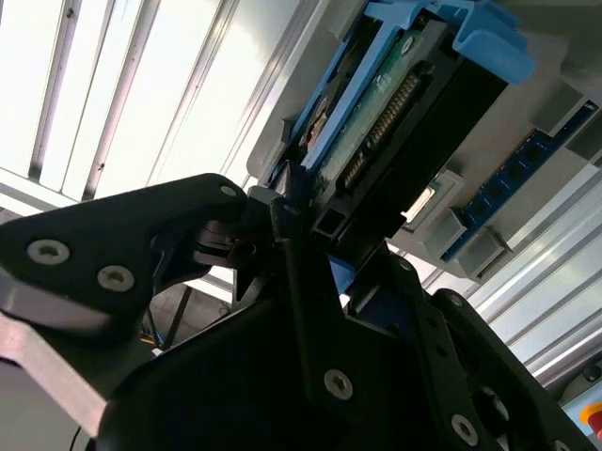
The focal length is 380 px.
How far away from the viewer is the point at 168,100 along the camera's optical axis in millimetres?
248

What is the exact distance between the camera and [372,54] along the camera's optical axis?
0.13 meters

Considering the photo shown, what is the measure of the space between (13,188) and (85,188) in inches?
2.17

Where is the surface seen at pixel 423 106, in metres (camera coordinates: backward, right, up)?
(-0.093, 0.031, 0.029)

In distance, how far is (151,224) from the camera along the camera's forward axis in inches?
3.28

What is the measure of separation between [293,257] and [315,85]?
169 millimetres

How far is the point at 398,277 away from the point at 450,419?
0.05 meters

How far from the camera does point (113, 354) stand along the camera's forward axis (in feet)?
0.21

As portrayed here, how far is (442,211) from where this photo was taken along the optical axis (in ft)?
0.92

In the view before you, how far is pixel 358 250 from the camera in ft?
0.37

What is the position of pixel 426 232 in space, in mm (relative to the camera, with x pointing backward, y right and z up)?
(-285, 97, -7)

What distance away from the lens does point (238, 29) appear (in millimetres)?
225

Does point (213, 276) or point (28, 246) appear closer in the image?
point (28, 246)

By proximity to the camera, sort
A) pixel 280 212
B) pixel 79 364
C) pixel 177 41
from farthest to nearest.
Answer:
pixel 177 41, pixel 280 212, pixel 79 364

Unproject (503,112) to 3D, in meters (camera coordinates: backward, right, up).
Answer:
(-0.239, 0.132, 0.072)

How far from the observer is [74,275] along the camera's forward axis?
0.06 meters

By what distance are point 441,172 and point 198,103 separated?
0.17 meters

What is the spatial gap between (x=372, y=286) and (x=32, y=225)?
9.2 centimetres

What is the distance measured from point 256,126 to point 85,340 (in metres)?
0.21

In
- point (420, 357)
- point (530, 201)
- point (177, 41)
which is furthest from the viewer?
point (530, 201)

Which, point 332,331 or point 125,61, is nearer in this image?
point 332,331

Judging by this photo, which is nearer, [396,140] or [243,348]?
[243,348]

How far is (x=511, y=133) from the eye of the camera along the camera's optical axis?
247mm
